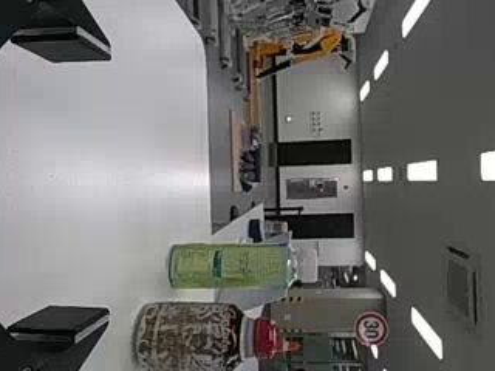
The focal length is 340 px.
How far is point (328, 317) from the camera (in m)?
8.102
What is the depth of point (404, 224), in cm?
632.9
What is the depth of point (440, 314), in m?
4.651
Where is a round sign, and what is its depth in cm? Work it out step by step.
Location: (372, 328)
Edges: (371, 311), (371, 345)
Span in pixels = 345 - 311 = 34 px
Actual span ≈ 45.9 cm
Depth = focal length × actual span / span in pixels = 340 × 45.9 / 34 = 459.0 cm
